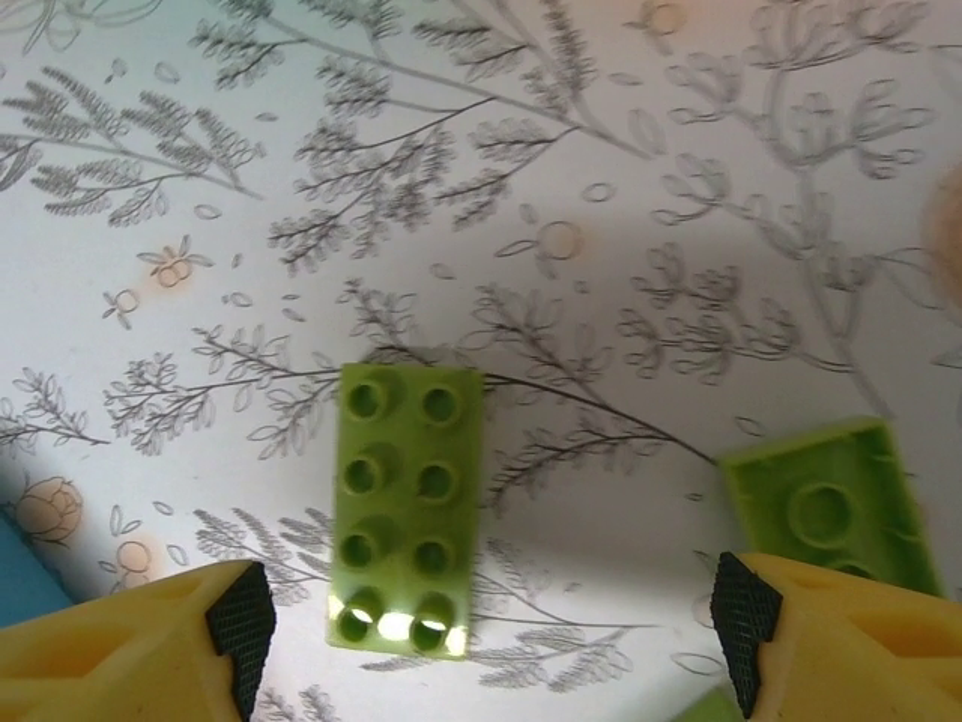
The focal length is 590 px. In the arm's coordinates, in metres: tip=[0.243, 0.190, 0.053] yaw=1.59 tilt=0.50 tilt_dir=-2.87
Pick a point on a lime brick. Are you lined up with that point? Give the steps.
Lime brick: at (399, 504)
Where the gripper would land: (515, 523)
Gap right in the picture ~ -0.023 m
Gap up in the picture ~ 0.006 m
Picture right, in the arm's axes = (cos(yaw), sin(yaw)) = (cos(1.59), sin(1.59)) = (-0.019, 1.000)
Picture up, in the arm's axes = (-sin(yaw), cos(yaw)) = (-1.000, -0.019)
Move = gap right * picture right + gap up * picture up = -0.023 * (-0.019, 1.000) + 0.006 * (-1.000, -0.019) = (-0.006, -0.023) m
New position = tip + move = (0.243, 0.190) + (-0.006, -0.023) = (0.237, 0.167) m
Distance to move = sqrt((-0.006)**2 + (-0.023)**2) = 0.024 m
Lined up (within 0.02 m)? 0.024 >= 0.02, so no
